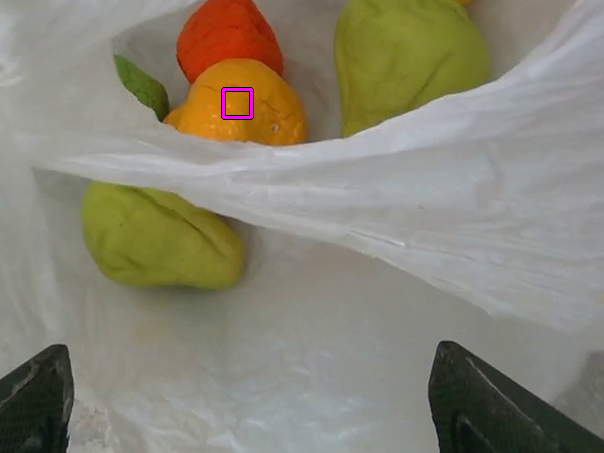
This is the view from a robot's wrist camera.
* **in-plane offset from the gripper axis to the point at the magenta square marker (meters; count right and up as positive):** -0.006, 0.010
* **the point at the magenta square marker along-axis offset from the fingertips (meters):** 0.150
